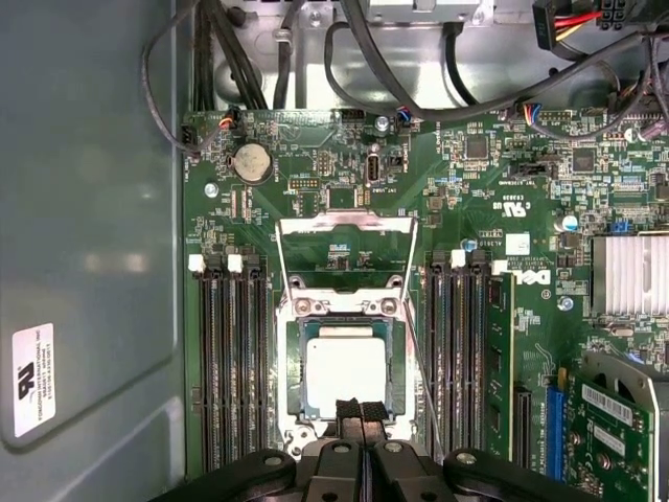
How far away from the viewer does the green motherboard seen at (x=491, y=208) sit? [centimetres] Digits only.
22.6
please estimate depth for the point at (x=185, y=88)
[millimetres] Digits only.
233
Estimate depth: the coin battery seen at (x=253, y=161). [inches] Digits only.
8.8
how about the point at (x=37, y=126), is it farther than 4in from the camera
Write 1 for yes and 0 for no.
1
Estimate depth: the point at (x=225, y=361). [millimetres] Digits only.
230
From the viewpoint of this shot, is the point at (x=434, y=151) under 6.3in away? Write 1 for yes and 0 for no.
0
